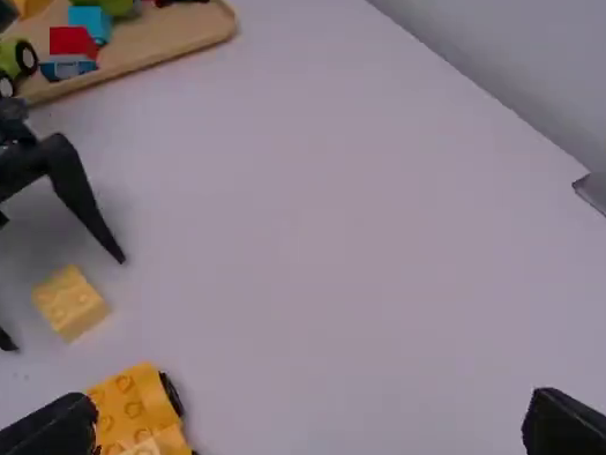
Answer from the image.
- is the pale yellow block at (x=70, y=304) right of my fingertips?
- Nope.
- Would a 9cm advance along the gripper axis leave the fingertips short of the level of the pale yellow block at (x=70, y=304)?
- Yep.
